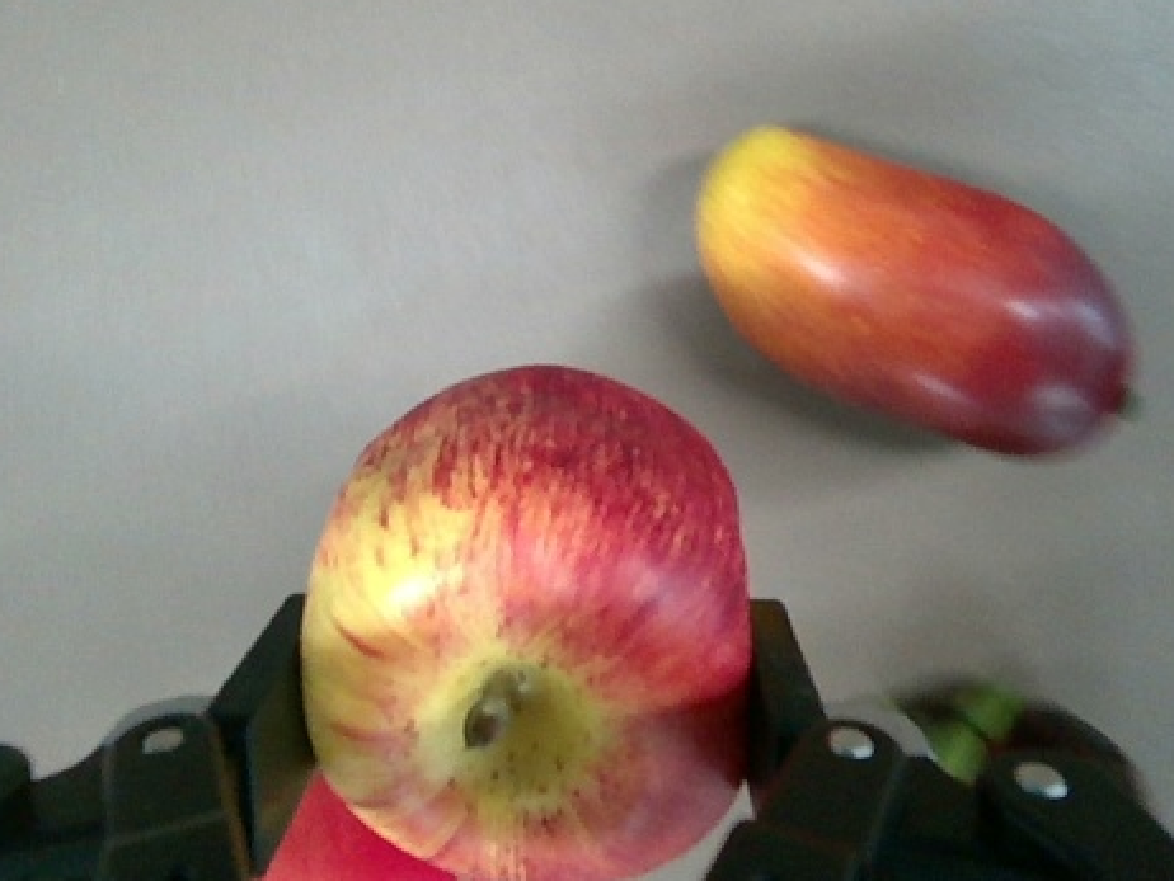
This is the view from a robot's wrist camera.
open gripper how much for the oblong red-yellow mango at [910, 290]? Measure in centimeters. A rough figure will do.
It measures about 6 centimeters.

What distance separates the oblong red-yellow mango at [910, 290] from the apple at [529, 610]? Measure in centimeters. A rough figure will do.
Approximately 15 centimeters.

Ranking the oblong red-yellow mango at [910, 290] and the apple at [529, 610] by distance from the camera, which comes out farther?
The oblong red-yellow mango is more distant.

